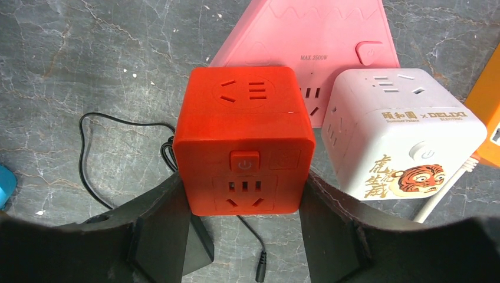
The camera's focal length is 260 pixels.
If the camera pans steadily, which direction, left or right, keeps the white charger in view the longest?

Right.

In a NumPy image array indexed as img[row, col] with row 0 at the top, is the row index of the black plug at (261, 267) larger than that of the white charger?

Yes.

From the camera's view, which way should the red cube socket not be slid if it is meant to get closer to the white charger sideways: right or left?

Left.

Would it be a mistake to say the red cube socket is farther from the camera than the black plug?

Yes.

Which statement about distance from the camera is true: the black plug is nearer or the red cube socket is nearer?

The red cube socket is nearer.

